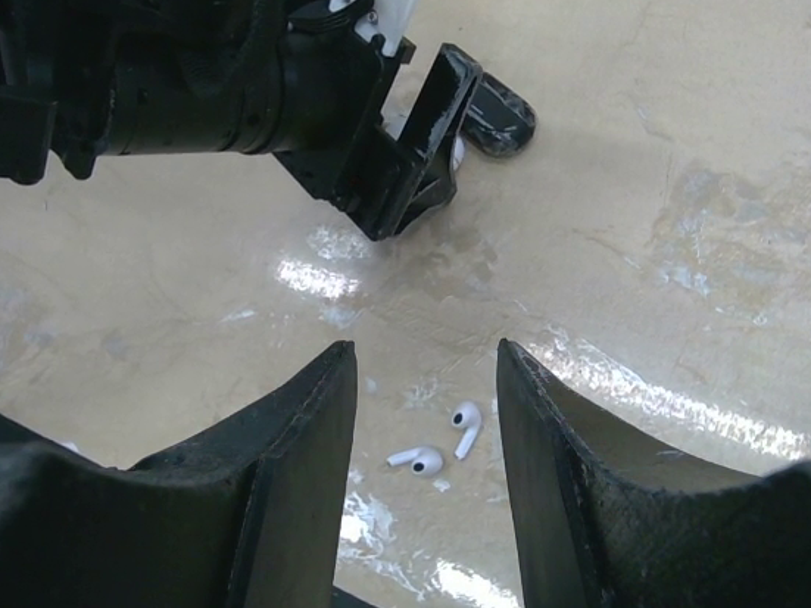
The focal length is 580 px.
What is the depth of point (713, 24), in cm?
36.9
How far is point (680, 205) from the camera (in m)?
0.338
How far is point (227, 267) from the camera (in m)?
0.386
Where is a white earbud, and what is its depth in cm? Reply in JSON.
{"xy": [465, 418], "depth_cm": 31.6}
